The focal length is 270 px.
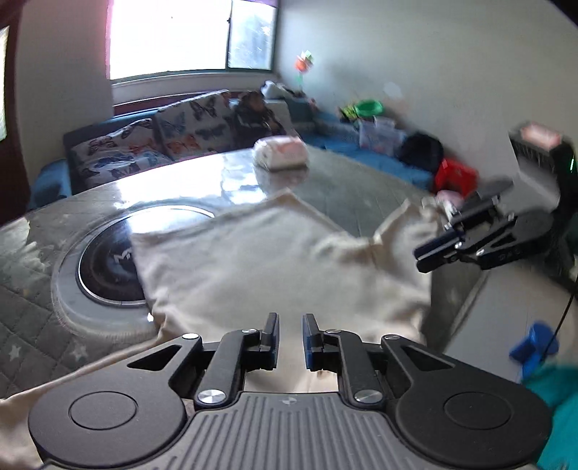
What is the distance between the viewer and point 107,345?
0.682 feet

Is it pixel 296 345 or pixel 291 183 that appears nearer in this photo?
pixel 296 345

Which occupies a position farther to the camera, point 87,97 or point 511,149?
point 511,149

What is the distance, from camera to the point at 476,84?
1382 millimetres

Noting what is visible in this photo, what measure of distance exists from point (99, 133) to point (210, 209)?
1.653 m

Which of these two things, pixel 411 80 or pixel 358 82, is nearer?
pixel 411 80

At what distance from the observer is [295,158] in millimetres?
632

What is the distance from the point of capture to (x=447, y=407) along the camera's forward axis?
0.049 metres

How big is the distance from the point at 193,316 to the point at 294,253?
0.154 metres

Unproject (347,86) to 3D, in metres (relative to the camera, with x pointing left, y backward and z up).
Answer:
(-0.556, -2.255, 1.653)

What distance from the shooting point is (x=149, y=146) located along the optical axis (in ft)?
5.111

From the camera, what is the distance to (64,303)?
0.239 meters

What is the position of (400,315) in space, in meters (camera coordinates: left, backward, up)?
(-0.115, -0.263, -0.065)

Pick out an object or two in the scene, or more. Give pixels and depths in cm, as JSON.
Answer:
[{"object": "round dark inset", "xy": [105, 268], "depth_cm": 30.1}, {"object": "cream garment", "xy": [275, 260], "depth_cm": 33.1}, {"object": "table", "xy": [361, 195], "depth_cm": 53.7}]

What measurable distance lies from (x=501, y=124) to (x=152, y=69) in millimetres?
3158

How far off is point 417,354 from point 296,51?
336.2cm

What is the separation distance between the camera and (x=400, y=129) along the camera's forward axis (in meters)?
2.061

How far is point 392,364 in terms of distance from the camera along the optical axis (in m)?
0.083
